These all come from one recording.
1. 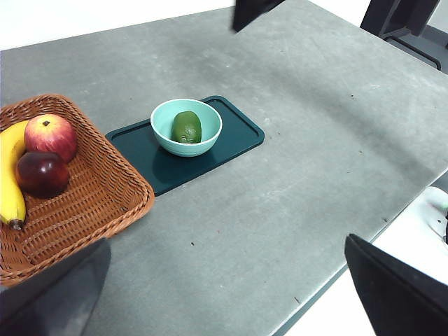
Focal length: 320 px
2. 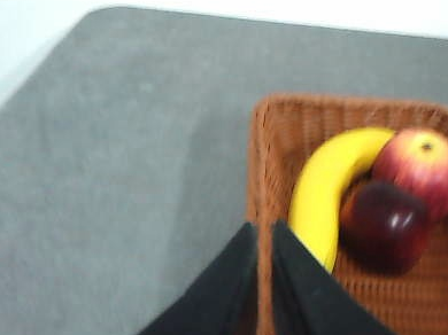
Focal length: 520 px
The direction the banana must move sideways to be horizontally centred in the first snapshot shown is right.
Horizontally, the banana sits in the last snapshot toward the right.
